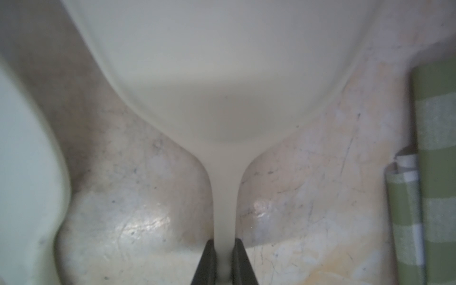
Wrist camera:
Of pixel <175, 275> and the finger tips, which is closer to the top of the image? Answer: The finger tips are closer to the top edge than pixel <175, 275>.
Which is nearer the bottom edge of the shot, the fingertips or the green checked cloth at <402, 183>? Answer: The fingertips are closer to the bottom edge than the green checked cloth at <402, 183>.
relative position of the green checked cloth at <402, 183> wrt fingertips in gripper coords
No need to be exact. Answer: 10 centimetres right, then 3 centimetres up, then 1 centimetre forward.
